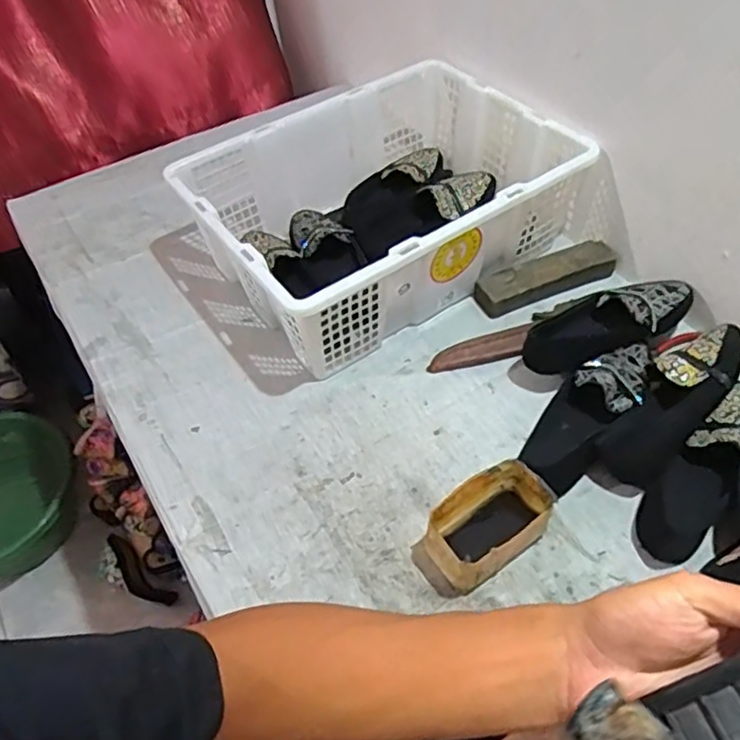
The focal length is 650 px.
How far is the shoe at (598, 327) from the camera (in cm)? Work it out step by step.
Edge pixels: (521, 356), (693, 288)
Real size across the view: about 22.2 cm
Size in the image = sqrt((693 - 521)^2 + (356 - 288)^2) = 185 px
Distance = focal length * real size / size in the image = 650 * 22.2 / 185 = 78.0 cm
